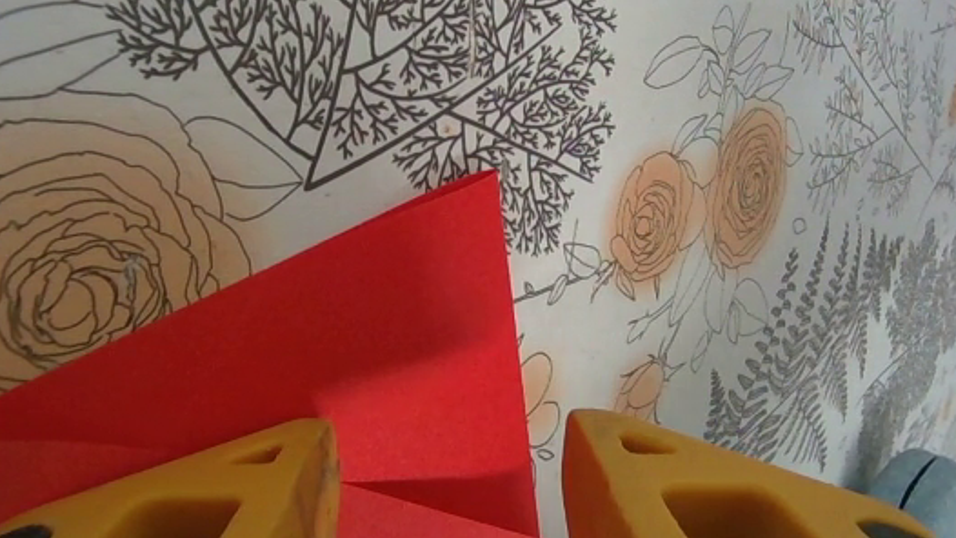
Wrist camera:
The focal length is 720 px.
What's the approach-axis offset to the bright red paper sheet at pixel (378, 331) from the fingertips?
0.3 in.

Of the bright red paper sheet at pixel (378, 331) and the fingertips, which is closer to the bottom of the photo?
The fingertips.

